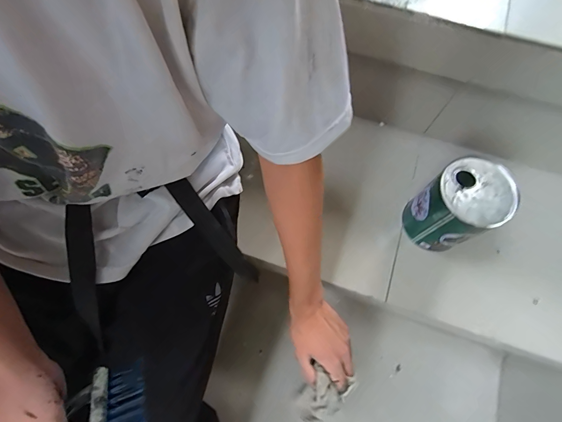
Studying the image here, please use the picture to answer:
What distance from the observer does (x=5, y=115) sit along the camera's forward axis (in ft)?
0.66

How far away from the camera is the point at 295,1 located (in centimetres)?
18.5

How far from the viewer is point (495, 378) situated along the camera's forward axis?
0.65m

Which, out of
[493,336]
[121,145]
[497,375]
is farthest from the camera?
[497,375]

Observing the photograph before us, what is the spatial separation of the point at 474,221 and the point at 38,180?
48.9cm

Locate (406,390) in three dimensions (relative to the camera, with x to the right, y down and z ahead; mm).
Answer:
(272, 389, 692)

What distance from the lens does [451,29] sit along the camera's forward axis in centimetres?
38.7

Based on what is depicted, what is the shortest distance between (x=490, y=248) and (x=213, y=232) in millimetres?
452

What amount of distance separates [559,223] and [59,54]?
68.9 centimetres

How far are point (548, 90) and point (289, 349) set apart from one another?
0.62 metres

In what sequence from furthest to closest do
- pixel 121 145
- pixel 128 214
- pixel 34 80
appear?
1. pixel 128 214
2. pixel 121 145
3. pixel 34 80

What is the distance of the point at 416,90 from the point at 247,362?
24.00 inches

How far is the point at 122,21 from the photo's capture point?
17.6 cm

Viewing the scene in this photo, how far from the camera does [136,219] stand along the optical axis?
1.184 ft

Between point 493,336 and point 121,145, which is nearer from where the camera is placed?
point 121,145

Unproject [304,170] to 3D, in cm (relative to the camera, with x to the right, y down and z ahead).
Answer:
(2.4, -4.1, 32.4)

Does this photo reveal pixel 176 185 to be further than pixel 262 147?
Yes

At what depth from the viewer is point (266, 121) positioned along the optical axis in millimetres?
261

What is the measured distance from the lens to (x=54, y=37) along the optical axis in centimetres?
17.0

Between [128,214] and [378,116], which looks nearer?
[128,214]

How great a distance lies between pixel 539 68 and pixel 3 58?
1.739 ft

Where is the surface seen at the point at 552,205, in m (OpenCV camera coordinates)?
(0.458, -0.010, 0.537)

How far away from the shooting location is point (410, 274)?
512 mm
